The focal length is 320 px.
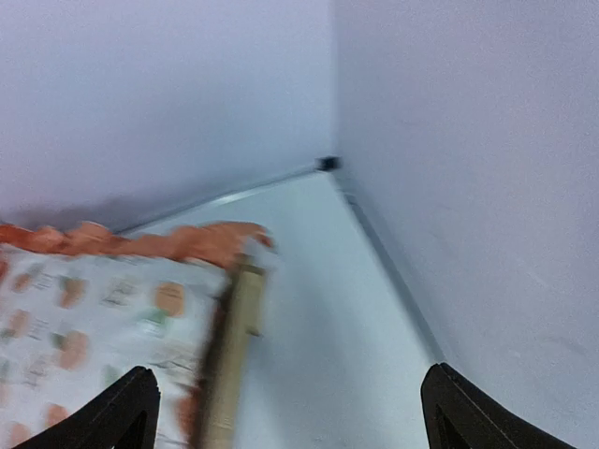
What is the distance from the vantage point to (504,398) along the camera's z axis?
262 mm

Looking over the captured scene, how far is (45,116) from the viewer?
13.94 inches

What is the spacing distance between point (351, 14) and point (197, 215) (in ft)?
1.331

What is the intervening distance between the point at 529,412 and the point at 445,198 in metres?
0.243

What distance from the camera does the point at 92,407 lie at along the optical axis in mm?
65

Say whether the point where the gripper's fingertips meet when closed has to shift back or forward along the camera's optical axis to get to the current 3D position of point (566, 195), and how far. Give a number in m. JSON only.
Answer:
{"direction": "forward", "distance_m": 0.067}

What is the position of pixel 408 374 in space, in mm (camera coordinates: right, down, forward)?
(140, 181, 345)

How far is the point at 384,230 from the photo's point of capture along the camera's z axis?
47.8 centimetres

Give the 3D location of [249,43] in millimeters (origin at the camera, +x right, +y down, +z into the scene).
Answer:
(-61, -254, 398)

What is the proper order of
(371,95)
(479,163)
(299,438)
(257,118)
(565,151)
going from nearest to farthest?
(565,151) < (479,163) < (299,438) < (371,95) < (257,118)

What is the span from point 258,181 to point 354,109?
22.0 centimetres

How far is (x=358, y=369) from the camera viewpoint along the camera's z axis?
358 millimetres

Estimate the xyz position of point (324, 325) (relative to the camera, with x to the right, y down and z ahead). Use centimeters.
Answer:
(4.0, 13.0, 40.0)

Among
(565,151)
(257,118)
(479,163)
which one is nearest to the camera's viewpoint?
(565,151)

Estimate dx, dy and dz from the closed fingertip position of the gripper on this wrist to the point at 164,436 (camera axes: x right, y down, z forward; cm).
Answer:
(-10.8, 12.6, 12.3)

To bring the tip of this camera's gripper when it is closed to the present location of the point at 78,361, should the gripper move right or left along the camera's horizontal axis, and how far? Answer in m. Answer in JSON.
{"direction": "left", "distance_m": 0.180}

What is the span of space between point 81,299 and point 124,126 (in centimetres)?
27.4

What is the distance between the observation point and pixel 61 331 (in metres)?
0.233

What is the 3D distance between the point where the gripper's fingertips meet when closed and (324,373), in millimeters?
298

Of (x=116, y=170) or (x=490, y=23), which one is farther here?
(x=116, y=170)

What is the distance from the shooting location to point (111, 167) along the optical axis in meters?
0.459

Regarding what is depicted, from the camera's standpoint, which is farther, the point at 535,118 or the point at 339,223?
the point at 339,223

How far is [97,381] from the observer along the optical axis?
8.10 inches

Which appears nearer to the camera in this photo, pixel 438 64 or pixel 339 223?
pixel 438 64

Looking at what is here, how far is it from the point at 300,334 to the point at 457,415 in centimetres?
33.4

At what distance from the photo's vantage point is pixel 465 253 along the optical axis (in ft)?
0.986

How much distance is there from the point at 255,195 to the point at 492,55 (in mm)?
442
